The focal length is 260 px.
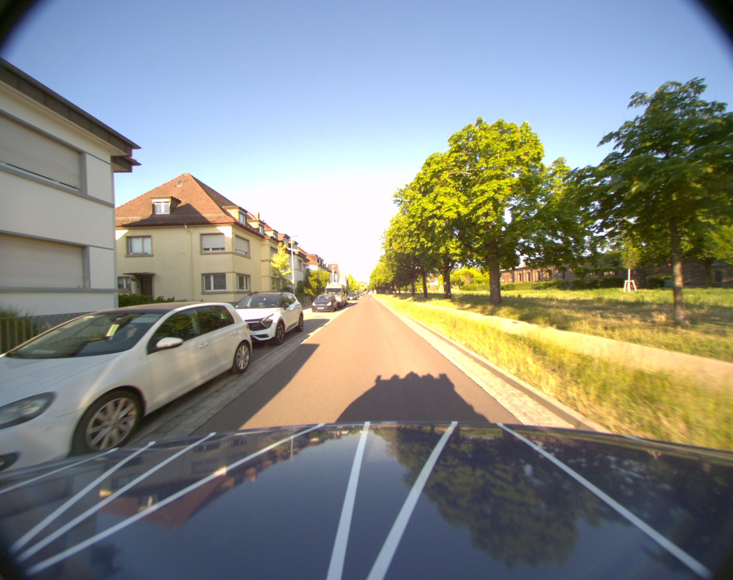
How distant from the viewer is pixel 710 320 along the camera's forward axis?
6.97 metres

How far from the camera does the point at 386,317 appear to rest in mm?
14503

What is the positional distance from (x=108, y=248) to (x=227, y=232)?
10.7m

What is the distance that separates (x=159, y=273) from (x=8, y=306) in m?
14.5

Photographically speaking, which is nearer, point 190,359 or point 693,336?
point 190,359

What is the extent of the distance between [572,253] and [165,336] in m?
16.5

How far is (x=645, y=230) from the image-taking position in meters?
7.56

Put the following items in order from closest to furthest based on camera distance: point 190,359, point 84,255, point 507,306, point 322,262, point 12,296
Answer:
point 190,359 < point 12,296 < point 84,255 < point 507,306 < point 322,262

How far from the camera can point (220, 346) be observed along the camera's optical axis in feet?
14.6

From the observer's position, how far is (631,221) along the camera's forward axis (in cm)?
795

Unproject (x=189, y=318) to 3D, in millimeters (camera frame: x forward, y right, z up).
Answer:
(4090, -2842, -404)

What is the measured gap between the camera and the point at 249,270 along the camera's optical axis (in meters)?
22.0

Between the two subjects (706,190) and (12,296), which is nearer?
(706,190)

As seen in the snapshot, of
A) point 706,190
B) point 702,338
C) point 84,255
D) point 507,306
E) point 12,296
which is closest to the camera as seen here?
point 702,338

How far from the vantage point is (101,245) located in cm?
890

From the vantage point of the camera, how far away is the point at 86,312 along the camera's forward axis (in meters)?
8.37

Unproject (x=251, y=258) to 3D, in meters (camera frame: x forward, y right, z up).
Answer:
(22.54, -10.17, 2.96)

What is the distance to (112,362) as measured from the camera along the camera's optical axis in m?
3.00

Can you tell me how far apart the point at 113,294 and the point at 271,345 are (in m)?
6.68

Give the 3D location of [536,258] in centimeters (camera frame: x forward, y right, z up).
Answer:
(1825, 1192, 244)

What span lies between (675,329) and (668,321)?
98 centimetres

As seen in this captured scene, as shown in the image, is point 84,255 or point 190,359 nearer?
point 190,359

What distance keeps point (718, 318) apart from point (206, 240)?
25777mm
